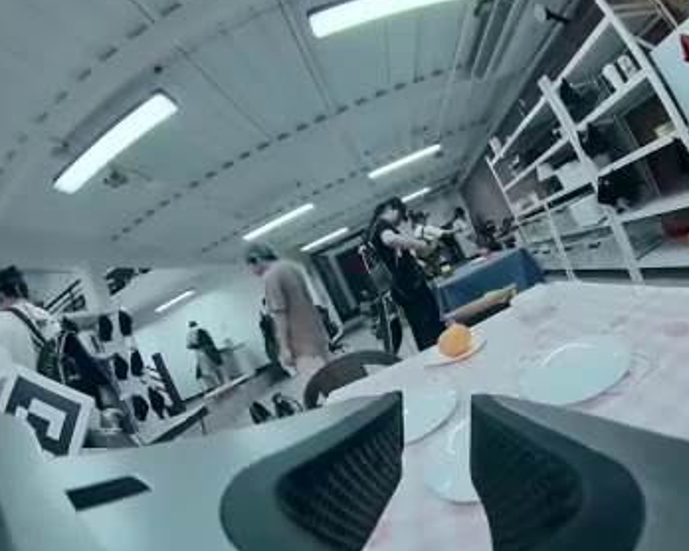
1. The plate at (456,464) is how far from the camera?
Options: 0.3m | 0.5m | 0.1m | 0.2m
0.3m
2. how far away is the spot at (480,94) from the camera in this shot
Options: 6.9m | 3.5m
3.5m
3. Please verify whether the lens is less than 1m from the spot at (210,149).
Options: Yes | No
No
4. How much extra depth does the spot at (292,215) have over the spot at (216,175)?
Options: 1.1m | 0.5m | 2.3m
1.1m
